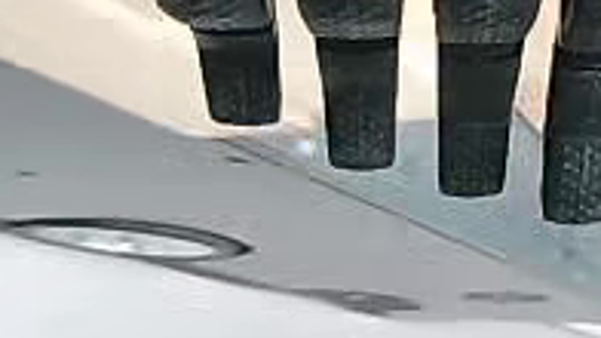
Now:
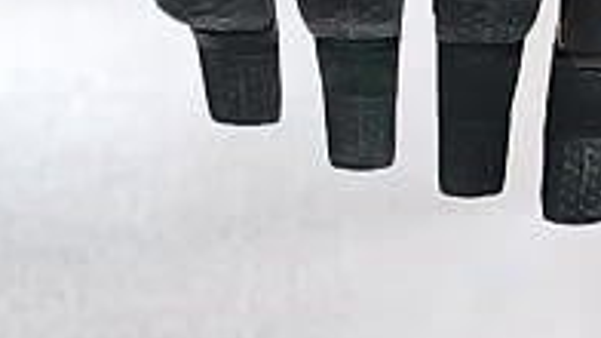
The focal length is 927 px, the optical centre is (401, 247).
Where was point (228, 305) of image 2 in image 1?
out of view
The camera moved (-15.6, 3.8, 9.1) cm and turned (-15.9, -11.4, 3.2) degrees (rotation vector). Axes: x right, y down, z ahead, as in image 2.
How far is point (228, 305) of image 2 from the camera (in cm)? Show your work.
In image 1: out of view, so can't triangulate
Estimated depth ≈ 69.0 cm
